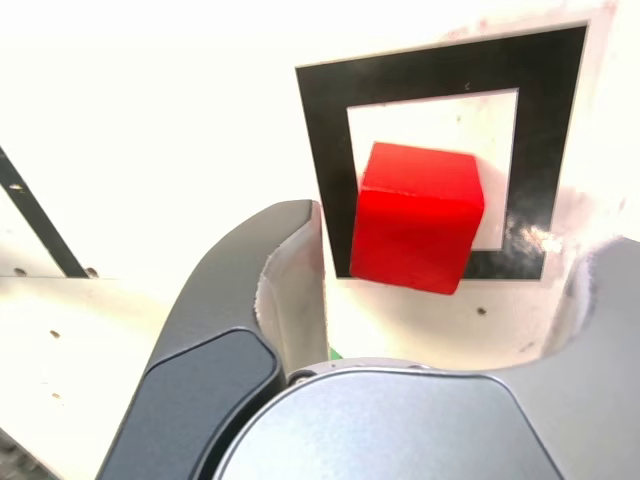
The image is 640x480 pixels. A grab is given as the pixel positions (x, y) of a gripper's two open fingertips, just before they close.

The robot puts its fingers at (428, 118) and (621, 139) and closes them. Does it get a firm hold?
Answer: No

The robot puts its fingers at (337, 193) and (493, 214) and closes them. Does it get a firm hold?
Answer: Yes

